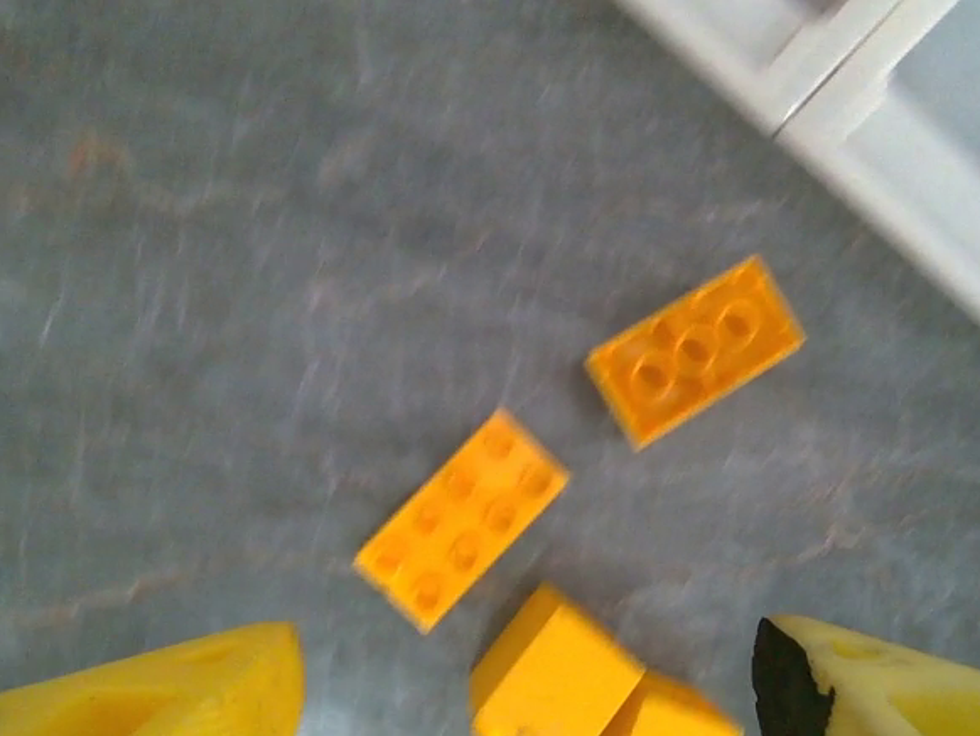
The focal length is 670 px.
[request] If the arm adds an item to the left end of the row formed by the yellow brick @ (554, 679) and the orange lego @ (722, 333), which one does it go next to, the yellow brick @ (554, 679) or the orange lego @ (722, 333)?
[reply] The yellow brick.
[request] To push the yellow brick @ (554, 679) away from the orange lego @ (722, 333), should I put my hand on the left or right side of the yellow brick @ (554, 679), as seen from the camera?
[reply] Right.
